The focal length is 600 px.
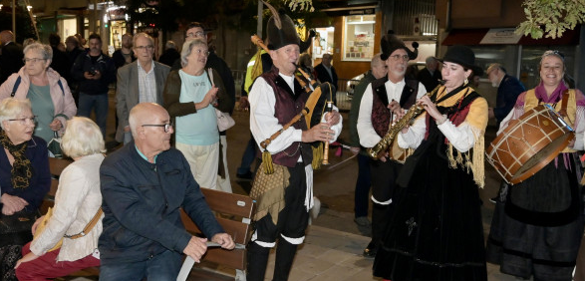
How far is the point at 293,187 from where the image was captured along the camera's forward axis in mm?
4339

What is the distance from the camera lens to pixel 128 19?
30.0 m

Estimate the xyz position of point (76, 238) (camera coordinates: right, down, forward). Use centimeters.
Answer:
(-137, 62, 381)

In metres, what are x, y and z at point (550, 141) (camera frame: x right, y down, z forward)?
(1.78, 0.01, 4.14)

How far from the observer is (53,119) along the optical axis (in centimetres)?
595

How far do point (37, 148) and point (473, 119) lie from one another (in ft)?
10.3

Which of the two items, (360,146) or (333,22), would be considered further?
(333,22)

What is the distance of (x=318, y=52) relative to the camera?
28878mm

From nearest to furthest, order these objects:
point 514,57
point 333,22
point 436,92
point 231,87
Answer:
1. point 436,92
2. point 231,87
3. point 514,57
4. point 333,22

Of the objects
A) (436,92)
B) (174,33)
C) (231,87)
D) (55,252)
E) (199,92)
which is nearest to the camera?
(55,252)

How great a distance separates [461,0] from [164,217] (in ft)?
66.1

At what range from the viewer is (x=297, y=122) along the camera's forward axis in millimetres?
4283

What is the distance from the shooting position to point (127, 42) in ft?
41.0

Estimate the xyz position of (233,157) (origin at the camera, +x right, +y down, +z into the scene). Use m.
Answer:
(-1.14, 0.34, 11.62)

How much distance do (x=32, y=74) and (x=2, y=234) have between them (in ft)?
7.17

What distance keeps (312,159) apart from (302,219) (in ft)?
1.48

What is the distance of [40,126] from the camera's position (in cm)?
585

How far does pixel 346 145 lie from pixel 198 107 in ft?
5.02

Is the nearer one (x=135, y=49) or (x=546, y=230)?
(x=546, y=230)

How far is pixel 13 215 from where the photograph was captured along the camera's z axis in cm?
413

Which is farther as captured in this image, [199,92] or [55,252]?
[199,92]

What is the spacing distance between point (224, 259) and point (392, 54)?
2.43 m

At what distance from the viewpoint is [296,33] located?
4.30m
